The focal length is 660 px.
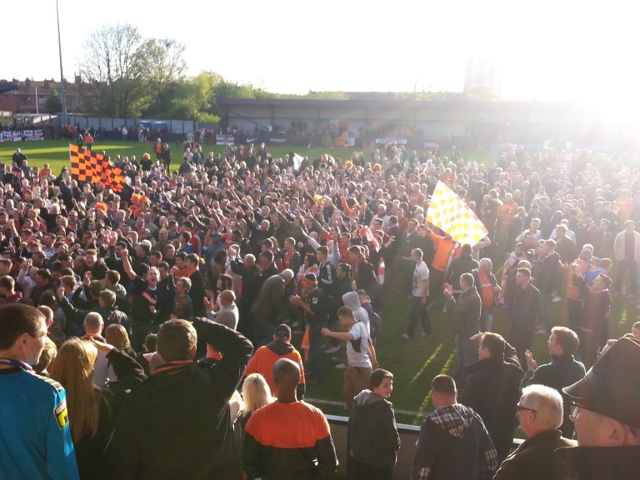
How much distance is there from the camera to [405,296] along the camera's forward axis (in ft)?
46.2

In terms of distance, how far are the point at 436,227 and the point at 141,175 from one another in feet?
41.1

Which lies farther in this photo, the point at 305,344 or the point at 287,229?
the point at 287,229

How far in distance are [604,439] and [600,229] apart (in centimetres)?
1334

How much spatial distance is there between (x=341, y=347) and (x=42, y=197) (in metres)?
10.6

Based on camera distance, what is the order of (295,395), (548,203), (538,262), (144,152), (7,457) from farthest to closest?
(144,152)
(548,203)
(538,262)
(295,395)
(7,457)

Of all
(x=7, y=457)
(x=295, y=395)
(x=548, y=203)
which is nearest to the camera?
(x=7, y=457)

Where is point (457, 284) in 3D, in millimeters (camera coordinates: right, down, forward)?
(2398, 775, 11431)

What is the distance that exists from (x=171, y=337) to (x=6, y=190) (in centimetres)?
1663

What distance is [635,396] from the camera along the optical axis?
1998 millimetres

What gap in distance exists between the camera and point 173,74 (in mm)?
74499

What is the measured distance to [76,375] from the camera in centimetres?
363

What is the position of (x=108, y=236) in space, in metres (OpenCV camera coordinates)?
(-3.79, -0.07, 11.77)

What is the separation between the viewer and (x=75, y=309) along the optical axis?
829 cm

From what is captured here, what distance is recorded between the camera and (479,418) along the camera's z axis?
4692mm

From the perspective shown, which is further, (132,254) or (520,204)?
(520,204)

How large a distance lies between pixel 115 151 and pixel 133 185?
23427 mm

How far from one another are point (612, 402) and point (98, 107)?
7543 centimetres

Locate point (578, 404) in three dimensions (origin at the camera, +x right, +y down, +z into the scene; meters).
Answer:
(0.83, 0.53, 2.11)

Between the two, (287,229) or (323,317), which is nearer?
(323,317)

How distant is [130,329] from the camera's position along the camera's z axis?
865cm

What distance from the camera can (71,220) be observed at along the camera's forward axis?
14.3 meters

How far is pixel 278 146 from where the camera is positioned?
1841 inches
